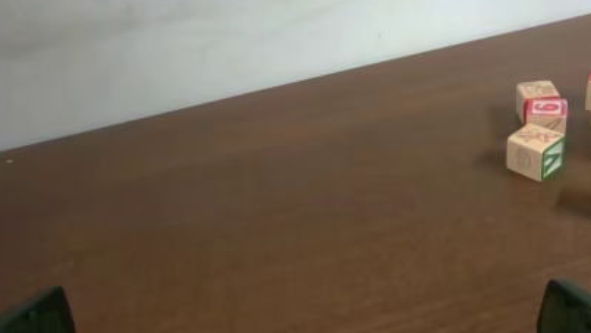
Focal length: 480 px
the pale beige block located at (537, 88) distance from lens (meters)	0.435
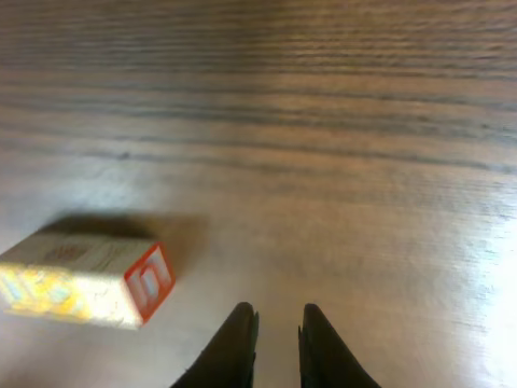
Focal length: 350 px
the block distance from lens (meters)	0.156
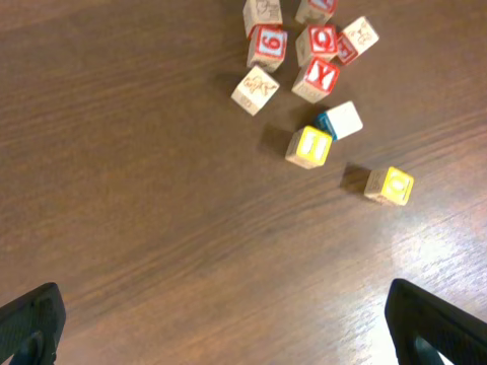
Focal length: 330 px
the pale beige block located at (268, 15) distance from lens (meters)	0.320
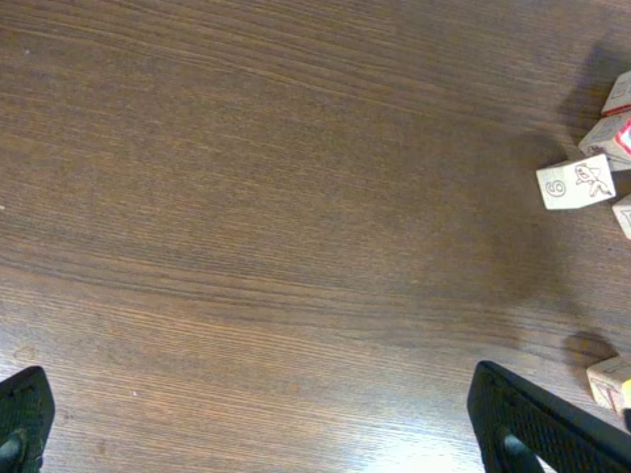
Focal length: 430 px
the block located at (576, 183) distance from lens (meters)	0.288
